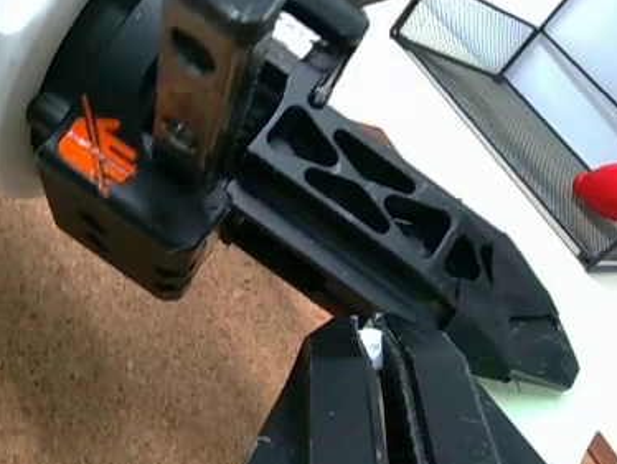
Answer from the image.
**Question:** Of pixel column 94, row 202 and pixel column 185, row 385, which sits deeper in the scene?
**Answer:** Pixel column 185, row 385.

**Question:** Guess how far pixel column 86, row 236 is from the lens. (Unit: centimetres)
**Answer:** 11.6 cm.

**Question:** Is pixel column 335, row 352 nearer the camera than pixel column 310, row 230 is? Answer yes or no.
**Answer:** Yes.

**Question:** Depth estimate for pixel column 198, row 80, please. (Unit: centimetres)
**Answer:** 8.5 cm.

